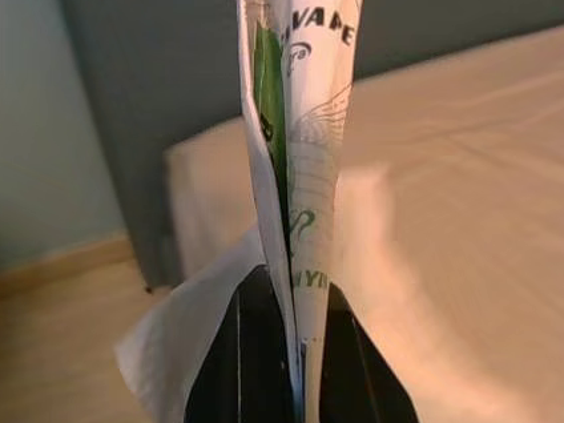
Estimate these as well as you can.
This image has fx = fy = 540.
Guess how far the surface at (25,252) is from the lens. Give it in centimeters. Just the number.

85.4

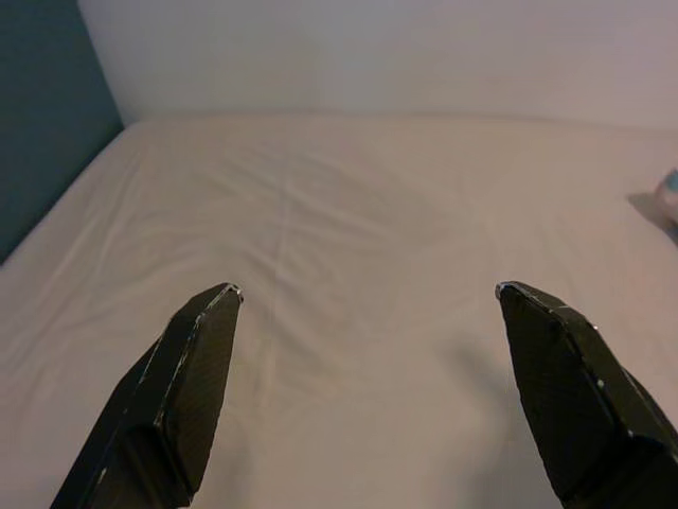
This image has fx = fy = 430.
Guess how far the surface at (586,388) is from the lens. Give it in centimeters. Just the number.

7.3

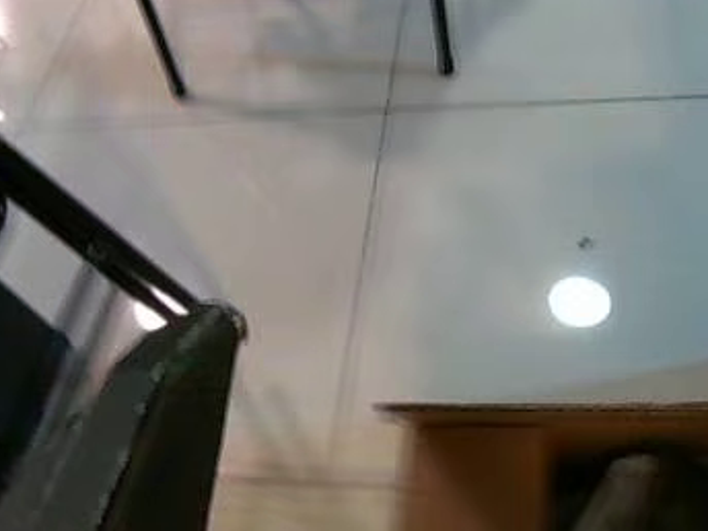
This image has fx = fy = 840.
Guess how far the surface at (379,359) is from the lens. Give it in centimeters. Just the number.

89.1

